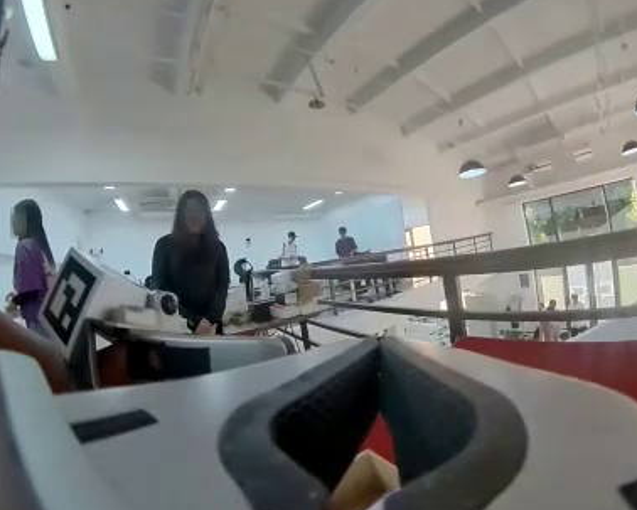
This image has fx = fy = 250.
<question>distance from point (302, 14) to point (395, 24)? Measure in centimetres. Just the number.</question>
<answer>125</answer>
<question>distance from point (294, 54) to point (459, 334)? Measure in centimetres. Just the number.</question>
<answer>370</answer>
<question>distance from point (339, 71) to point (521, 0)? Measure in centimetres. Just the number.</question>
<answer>282</answer>
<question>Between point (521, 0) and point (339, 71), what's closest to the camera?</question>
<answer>point (521, 0)</answer>
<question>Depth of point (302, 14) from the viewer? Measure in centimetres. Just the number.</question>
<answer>214</answer>
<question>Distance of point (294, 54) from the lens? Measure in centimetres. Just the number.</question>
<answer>282</answer>
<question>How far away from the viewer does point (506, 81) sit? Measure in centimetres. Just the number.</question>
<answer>296</answer>
